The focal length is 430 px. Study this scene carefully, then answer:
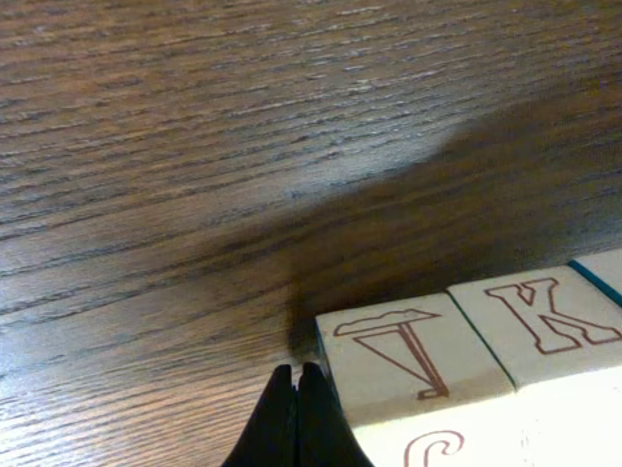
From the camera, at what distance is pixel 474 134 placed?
90 millimetres

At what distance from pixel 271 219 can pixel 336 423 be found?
3.8 cm

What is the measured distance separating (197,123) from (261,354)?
5.4 cm

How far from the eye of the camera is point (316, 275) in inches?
3.69

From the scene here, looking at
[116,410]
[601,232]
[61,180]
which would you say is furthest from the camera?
[601,232]

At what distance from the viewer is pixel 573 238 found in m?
0.116

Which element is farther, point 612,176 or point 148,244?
point 612,176

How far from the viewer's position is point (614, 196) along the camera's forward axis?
11.4cm

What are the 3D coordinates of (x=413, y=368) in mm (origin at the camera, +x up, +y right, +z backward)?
(-26, 19, -82)

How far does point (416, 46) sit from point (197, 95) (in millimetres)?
40

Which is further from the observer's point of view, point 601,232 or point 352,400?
point 601,232

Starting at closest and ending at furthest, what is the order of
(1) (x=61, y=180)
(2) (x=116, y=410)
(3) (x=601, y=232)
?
(1) (x=61, y=180) → (2) (x=116, y=410) → (3) (x=601, y=232)

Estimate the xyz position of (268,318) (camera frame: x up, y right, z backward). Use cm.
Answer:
(-1.8, -0.9, -9.4)

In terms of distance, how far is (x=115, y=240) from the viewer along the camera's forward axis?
75 mm

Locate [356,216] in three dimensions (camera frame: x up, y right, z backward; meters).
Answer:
(0.003, 0.009, -0.090)

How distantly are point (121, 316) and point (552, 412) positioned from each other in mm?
84

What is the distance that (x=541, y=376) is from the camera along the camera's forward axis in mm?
78

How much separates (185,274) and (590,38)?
9.5 cm

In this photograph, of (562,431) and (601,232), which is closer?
(562,431)

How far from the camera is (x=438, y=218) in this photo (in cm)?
9.8

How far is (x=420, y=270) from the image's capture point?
0.103 m

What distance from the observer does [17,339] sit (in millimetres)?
78

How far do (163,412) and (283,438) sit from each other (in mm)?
46
